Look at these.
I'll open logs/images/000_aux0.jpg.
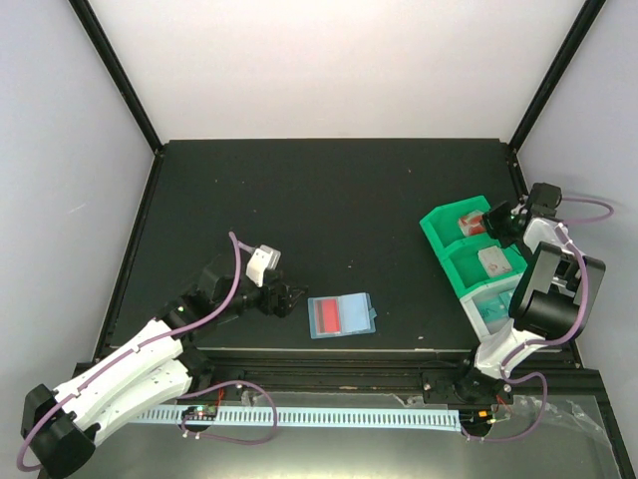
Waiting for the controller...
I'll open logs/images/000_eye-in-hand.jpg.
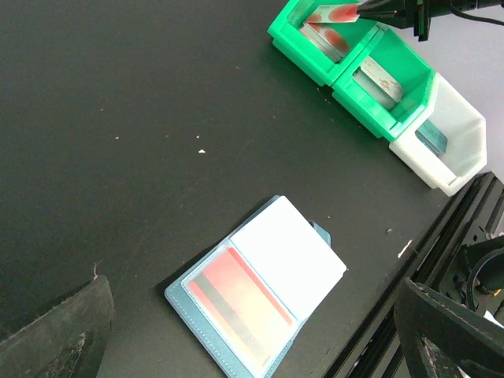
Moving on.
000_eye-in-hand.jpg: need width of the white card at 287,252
Approximately 9.5 cm.
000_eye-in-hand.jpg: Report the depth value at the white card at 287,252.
Approximately 28.4 cm.
